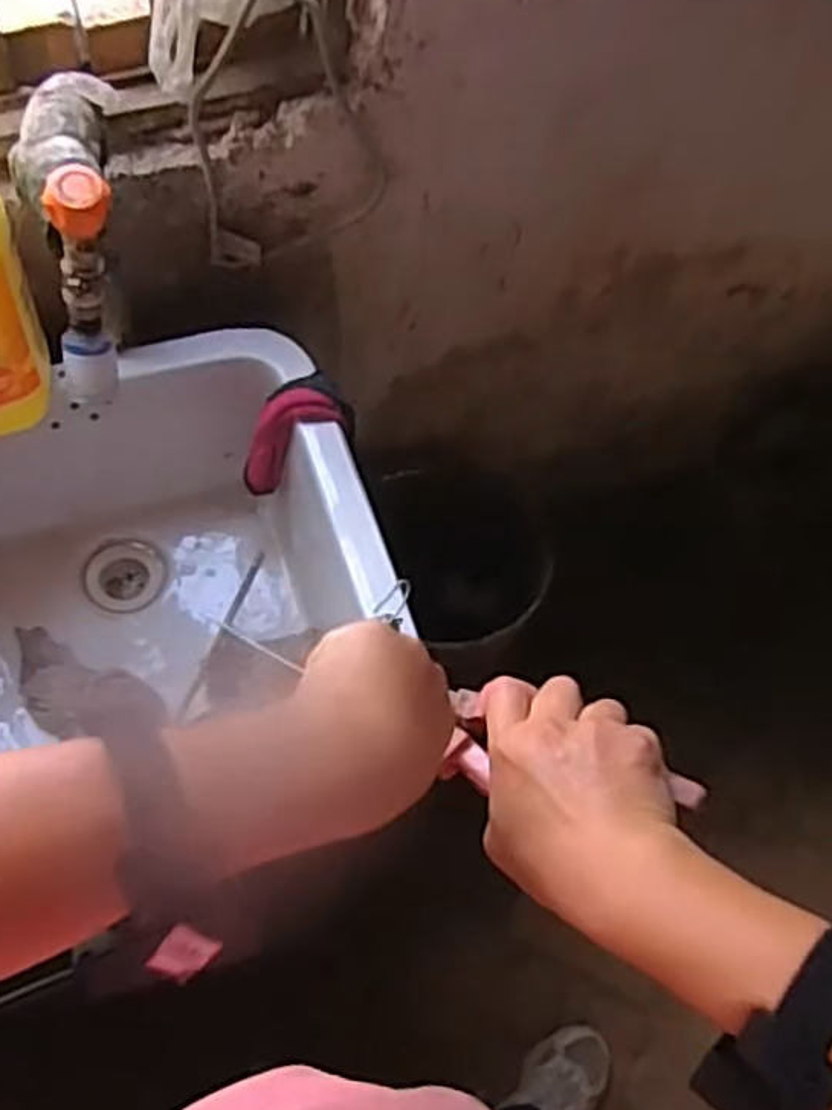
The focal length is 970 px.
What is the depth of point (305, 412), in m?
0.903
